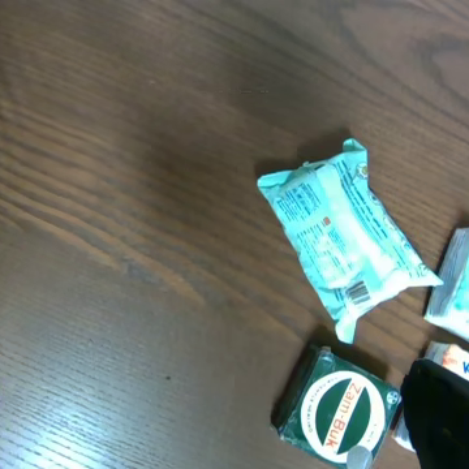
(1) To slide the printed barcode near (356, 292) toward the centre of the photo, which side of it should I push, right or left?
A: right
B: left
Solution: A
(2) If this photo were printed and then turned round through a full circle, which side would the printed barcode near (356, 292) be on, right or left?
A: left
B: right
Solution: B
